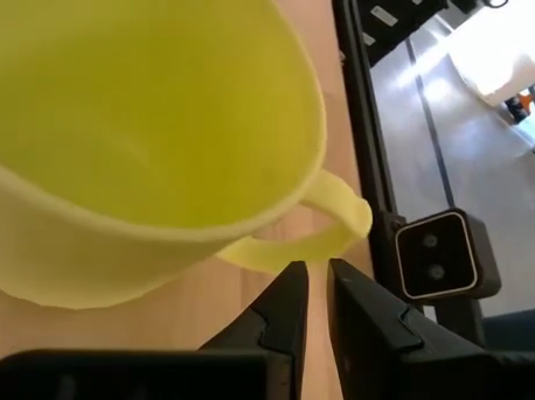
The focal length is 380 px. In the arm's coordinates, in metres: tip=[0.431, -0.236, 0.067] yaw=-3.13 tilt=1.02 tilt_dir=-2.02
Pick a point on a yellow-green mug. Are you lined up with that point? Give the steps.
Yellow-green mug: pixel (117, 124)
Where the gripper would land, going straight down: (211, 326)
Error right in the image ~ -0.057 m
Error up in the image ~ 0.064 m
Image right, in the arm's axes = (cos(yaw), sin(yaw)) = (cos(-3.13), sin(-3.13)) = (-1.000, -0.012)
Image up, in the arm's axes = (-sin(yaw), cos(yaw)) = (0.012, -1.000)
Move = error right * image right + error up * image up = -0.057 * (-1.000, -0.012) + 0.064 * (0.012, -1.000) = (0.058, -0.063) m
Goal = tip + move = (0.431, -0.236) + (0.058, -0.063) = (0.489, -0.299) m
Distance to move = sqrt(0.058**2 + (-0.063)**2) = 0.086 m
Lined up (within 0.02 m)? 0.086 >= 0.02, so no
